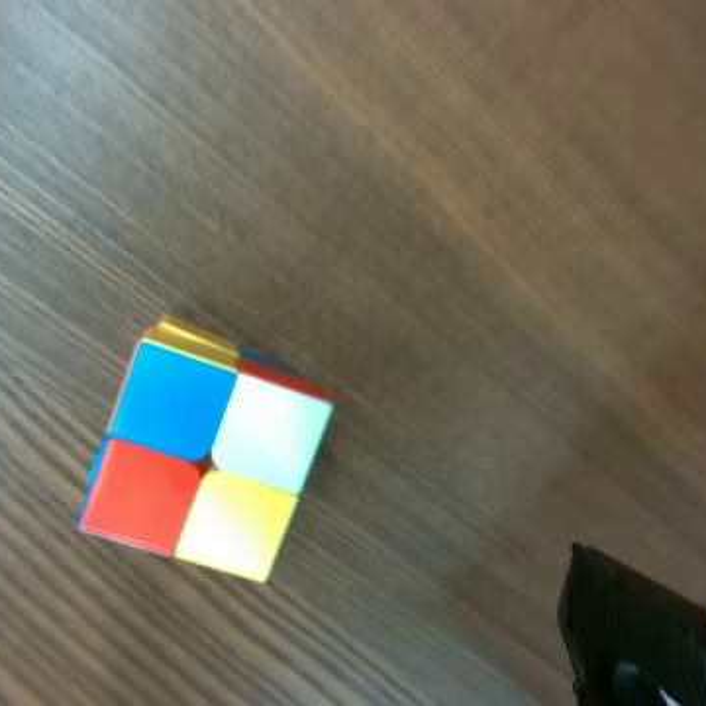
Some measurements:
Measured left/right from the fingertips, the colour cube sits 1.3 cm left.
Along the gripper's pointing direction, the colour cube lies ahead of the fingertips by 5.8 cm.
